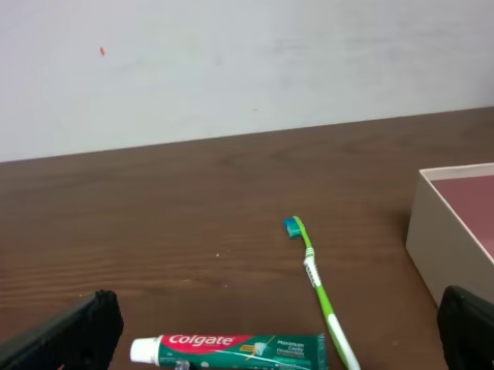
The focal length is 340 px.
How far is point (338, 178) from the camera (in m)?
0.470
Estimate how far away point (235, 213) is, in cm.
41.9
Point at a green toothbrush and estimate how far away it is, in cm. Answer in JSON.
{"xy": [295, 226], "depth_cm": 37.5}
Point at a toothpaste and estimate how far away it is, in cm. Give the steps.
Location: (244, 351)
Edge pixels: (130, 352), (325, 352)
Apparent size = 325 - 130 = 195 px
Real size ~ 14.8 cm
Distance from the camera = focal length * real size / apparent size = 340 * 14.8 / 195 = 25.8 cm
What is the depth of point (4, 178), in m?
0.554
